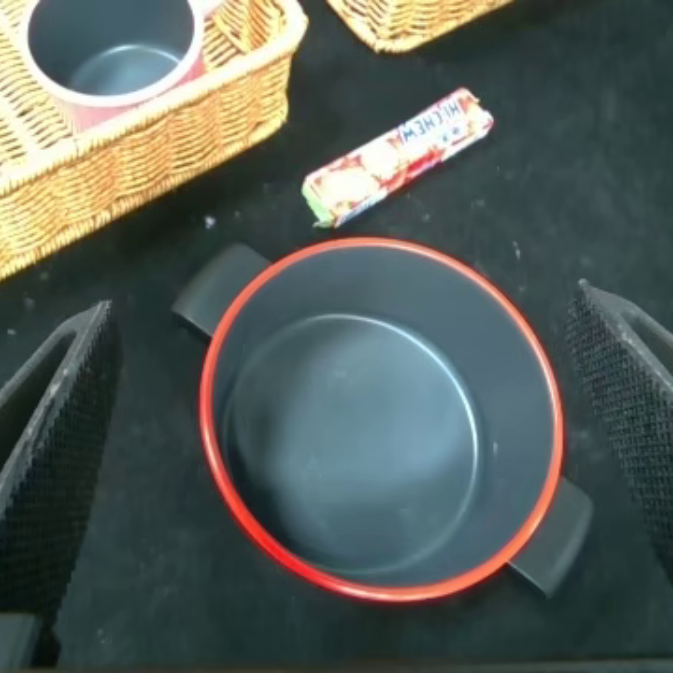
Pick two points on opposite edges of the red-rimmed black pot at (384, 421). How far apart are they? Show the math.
Physical size ≈ 14.6 cm
Edge pixels: (370, 237), (396, 601)
Size in the image = √((396 - 370)² + (601 - 237)²) = 365 px
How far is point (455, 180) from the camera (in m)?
0.365
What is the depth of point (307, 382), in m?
0.302
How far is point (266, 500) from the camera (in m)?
0.279
